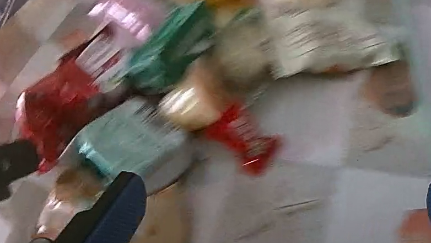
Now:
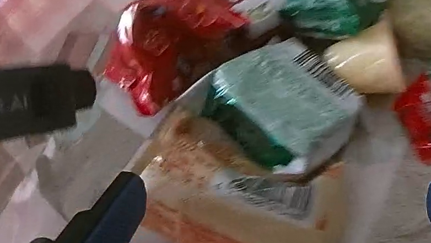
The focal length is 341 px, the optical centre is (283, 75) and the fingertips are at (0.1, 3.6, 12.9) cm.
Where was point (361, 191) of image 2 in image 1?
[201, 207]
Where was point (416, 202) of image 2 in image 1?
[247, 210]
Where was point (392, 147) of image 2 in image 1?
[225, 167]
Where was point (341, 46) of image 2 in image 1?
[169, 95]
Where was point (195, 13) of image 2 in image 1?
[61, 93]
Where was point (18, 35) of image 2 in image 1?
out of view
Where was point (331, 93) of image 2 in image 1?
[158, 135]
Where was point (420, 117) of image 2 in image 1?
[235, 140]
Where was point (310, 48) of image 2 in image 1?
[147, 102]
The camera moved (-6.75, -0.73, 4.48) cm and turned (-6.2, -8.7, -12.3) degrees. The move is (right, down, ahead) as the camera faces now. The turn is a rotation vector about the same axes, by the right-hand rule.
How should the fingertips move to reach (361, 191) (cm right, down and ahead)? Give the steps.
Match in image 1: (201, 207)
Lens distortion: too large to triangulate
Depth by eye ≈ 14.9 cm
Right of the camera ≈ 3.7 cm
Down from the camera ≈ 5.4 cm
From the fingertips = (right, down, depth) - fingertips = (3.7, 5.4, 14.9) - (0.1, 3.6, 12.9) = (3.6, 1.8, 2.0) cm
Is that point where the fingertips would close? no
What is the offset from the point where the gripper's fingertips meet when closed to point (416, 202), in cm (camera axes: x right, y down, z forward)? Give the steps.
Match in image 1: (247, 210)
Lens distortion: too large to triangulate
Depth by eye ≈ 14.2 cm
Right of the camera ≈ 6.2 cm
Down from the camera ≈ 5.9 cm
From the fingertips = (right, down, depth) - fingertips = (6.2, 5.9, 14.2) - (0.1, 3.6, 12.9) = (6.1, 2.3, 1.3) cm
Is that point where the fingertips would close? no
